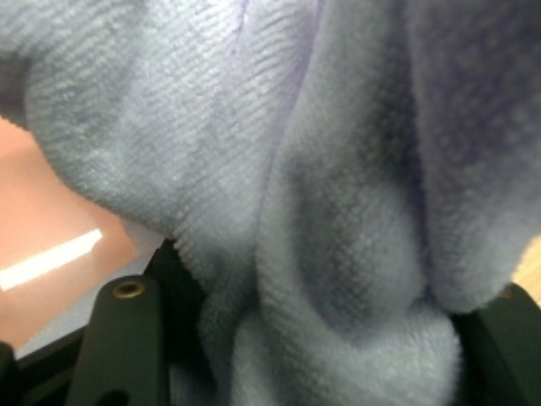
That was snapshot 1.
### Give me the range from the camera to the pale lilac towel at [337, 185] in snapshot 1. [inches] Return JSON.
{"answer_in": 2.2}

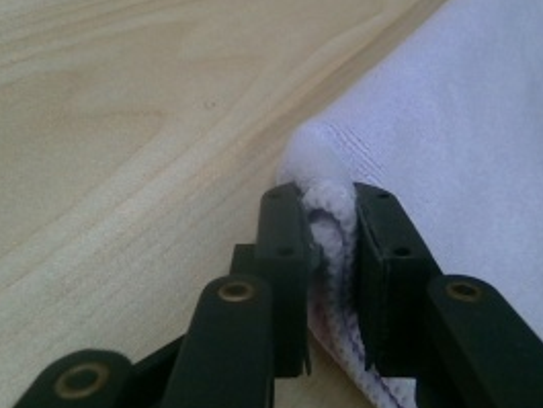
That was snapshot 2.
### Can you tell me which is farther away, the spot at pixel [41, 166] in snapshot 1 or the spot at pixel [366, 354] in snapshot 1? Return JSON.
{"answer": "spot at pixel [41, 166] in snapshot 1"}

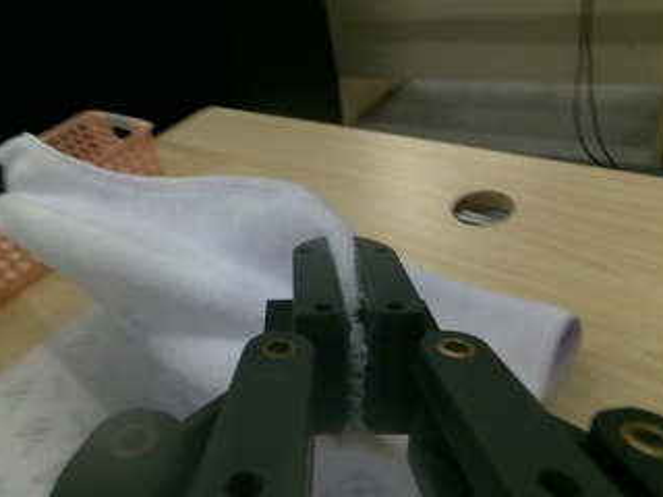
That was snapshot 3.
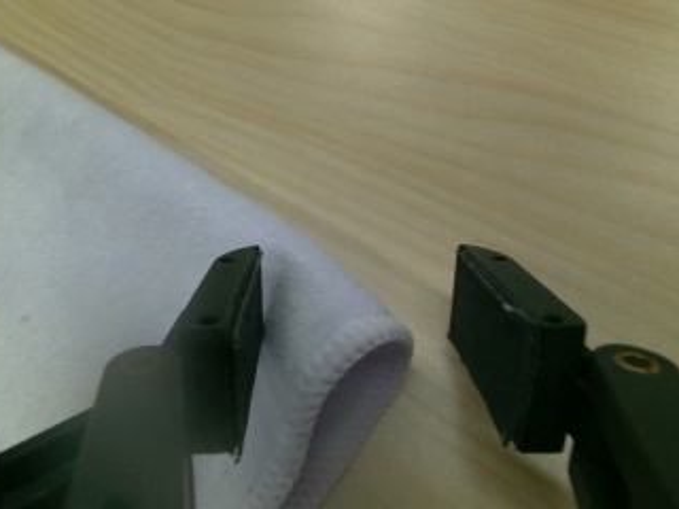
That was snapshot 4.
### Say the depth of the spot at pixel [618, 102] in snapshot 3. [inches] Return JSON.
{"answer_in": 52.5}

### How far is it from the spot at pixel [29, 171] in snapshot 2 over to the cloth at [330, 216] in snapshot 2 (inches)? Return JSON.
{"answer_in": 2.7}

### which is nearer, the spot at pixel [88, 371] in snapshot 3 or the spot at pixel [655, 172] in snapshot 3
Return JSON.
{"answer": "spot at pixel [88, 371] in snapshot 3"}

